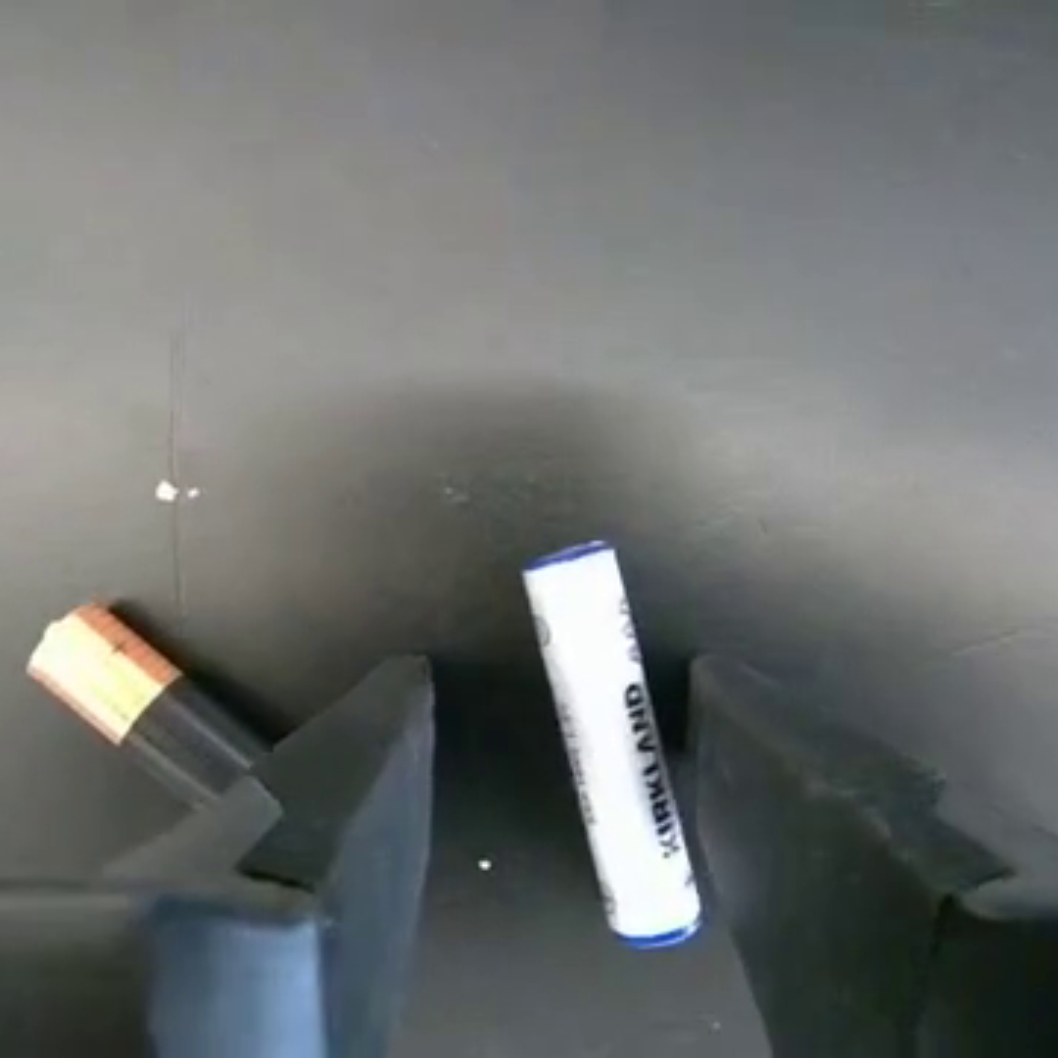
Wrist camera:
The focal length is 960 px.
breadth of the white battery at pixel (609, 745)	1 centimetre.
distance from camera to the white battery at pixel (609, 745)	11 centimetres.
